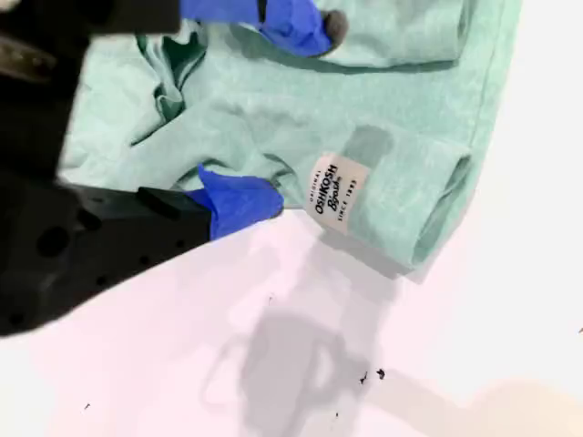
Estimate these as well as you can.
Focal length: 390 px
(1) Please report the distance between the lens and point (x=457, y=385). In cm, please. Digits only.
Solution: 14.3
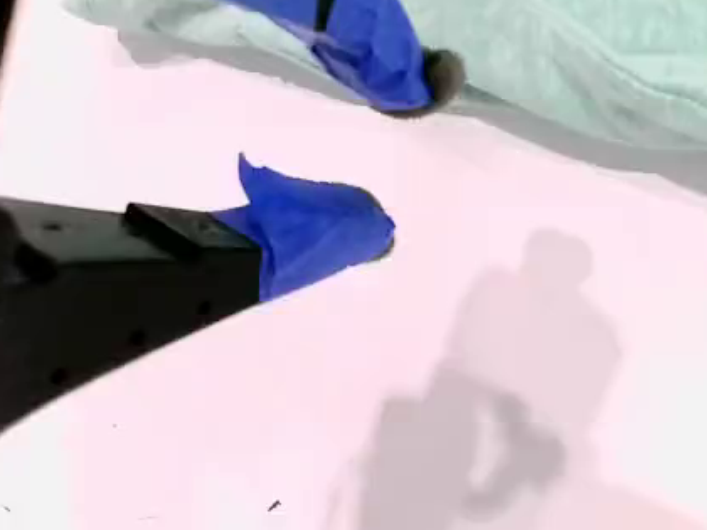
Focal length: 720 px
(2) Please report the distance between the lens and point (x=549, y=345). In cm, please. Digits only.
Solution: 16.6
